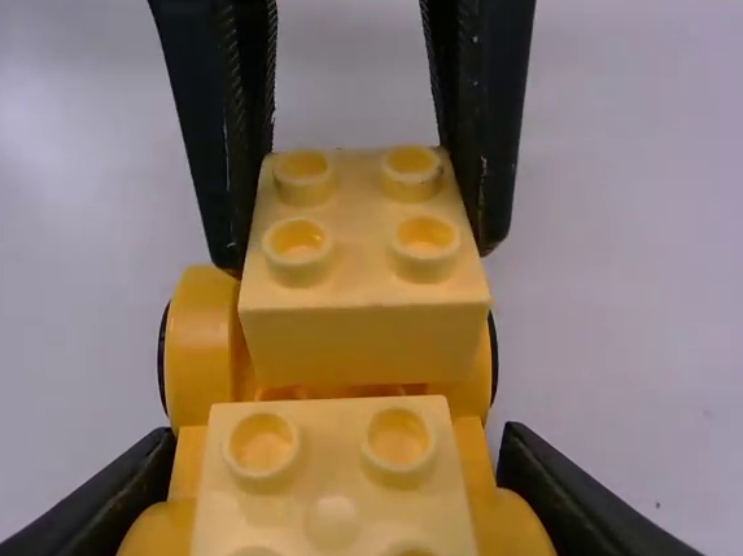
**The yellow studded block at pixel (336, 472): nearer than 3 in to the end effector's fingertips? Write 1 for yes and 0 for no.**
1

